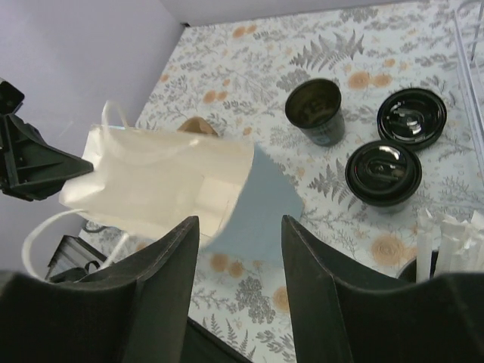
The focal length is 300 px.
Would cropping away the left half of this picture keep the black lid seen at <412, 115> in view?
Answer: yes
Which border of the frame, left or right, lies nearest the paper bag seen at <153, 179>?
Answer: left
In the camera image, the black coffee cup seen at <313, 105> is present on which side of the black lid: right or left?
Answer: left
